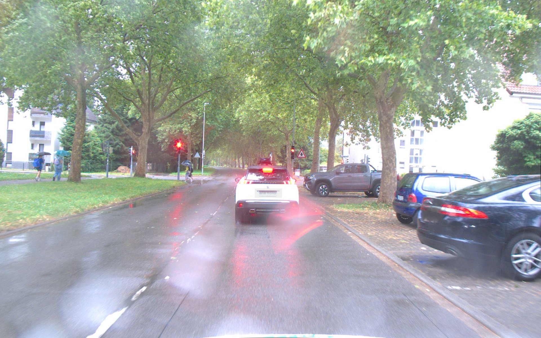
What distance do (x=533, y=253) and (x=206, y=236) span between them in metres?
6.28

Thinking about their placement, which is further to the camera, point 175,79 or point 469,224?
point 175,79

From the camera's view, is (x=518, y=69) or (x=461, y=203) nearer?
(x=461, y=203)

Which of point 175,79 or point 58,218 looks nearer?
point 58,218

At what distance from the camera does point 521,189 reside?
21.2ft

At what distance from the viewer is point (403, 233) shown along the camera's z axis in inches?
431

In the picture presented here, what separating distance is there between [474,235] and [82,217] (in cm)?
1121

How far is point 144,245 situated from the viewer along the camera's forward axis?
28.5 feet

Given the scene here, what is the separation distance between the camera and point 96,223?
38.3 ft

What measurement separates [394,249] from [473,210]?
8.17 feet

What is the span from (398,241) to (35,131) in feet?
201

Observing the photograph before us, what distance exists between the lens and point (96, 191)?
20.5 metres

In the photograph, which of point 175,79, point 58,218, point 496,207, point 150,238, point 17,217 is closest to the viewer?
point 496,207

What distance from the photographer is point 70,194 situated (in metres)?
17.5

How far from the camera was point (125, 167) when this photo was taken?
217ft

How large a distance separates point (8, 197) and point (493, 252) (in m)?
15.0

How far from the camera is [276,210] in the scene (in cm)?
1195

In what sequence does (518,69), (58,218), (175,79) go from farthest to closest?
(175,79), (518,69), (58,218)

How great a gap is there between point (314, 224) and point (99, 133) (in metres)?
58.0

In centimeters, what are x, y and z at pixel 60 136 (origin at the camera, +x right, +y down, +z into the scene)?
(-2832, -371, 6006)

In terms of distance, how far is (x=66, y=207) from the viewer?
13.3 m

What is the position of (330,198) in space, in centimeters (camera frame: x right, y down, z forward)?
(287, 158, 2370)

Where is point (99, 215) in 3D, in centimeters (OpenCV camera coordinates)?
(-521, 139, 1348)
